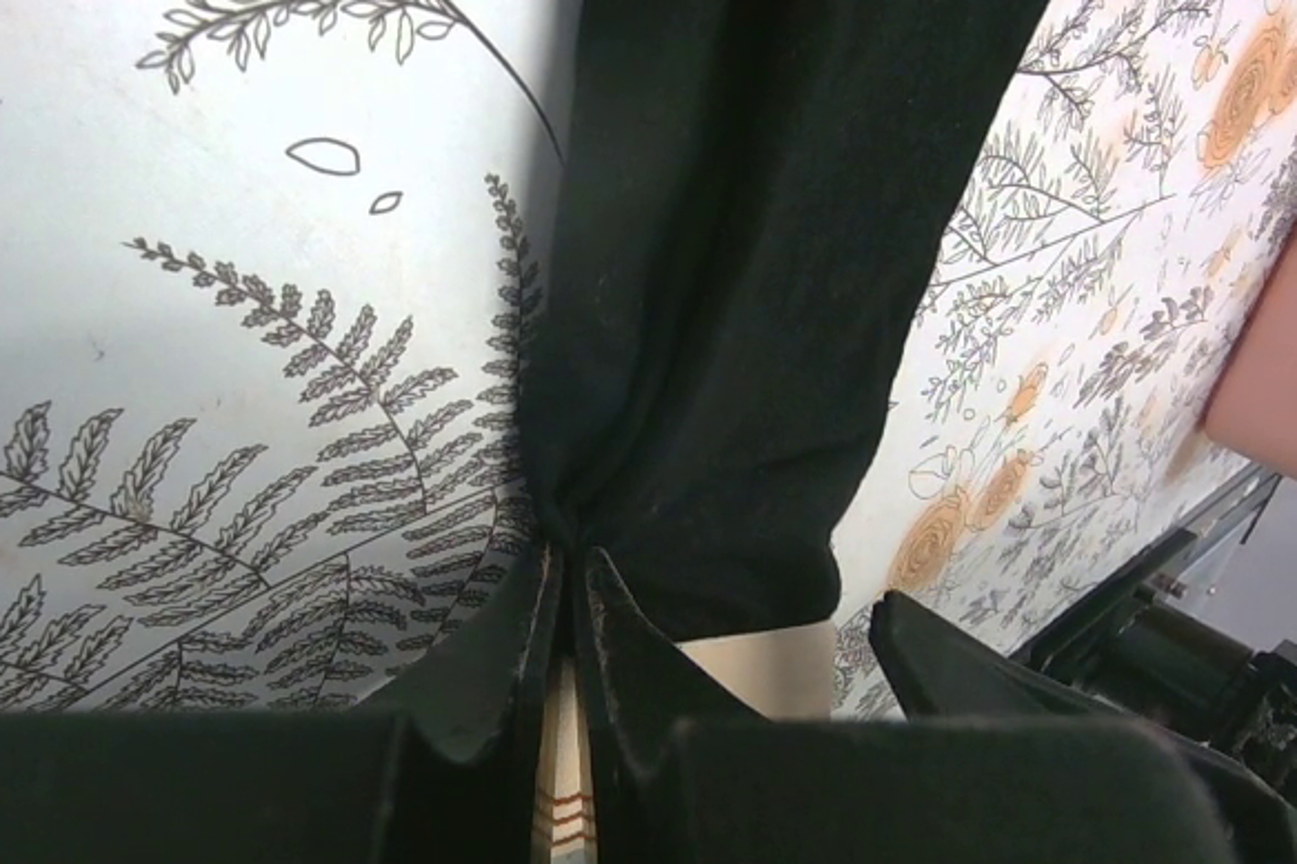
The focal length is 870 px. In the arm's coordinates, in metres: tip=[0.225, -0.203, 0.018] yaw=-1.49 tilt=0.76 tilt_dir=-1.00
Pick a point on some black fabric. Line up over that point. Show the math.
Black fabric: pixel (791, 81)
Going straight down, the gripper lands at: (550, 550)
Offset right in the image ≈ 0.024 m
Offset up in the image ≈ 0.076 m
Image right, in the arm's axes = (cos(yaw), sin(yaw)) = (cos(-1.49), sin(-1.49)) = (0.081, -0.997)
Image up, in the arm's axes = (-sin(yaw), cos(yaw)) = (0.997, 0.081)
Move = offset right × image right + offset up × image up = 0.024 × (0.081, -0.997) + 0.076 × (0.997, 0.081) = (0.078, -0.018) m
New position = tip + move = (0.225, -0.203) + (0.078, -0.018) = (0.303, -0.221) m
Length of the move = √(0.078² + (-0.018)²) = 0.080 m
Already lined up (within 0.02 m)? 0.080 ≥ 0.02, so no
